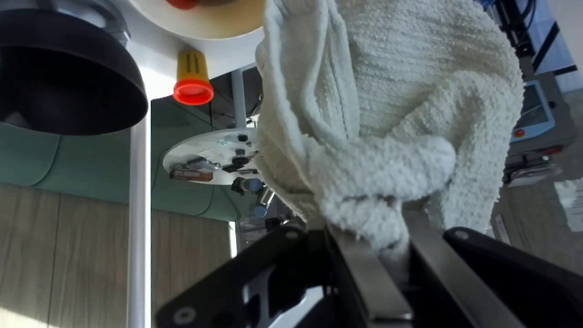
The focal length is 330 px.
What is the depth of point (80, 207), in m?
2.20
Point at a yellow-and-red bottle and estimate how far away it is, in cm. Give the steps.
Location: (194, 77)
Edges: (192, 105), (198, 51)
Size in the image = √((198 - 192)² + (105 - 51)²) = 54 px
Real size ≈ 7.0 cm
Distance from the camera = focal length × real size / size in the image = 330 × 7.0 / 54 = 42.8 cm
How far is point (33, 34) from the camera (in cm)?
27.9
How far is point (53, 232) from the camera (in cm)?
201.9
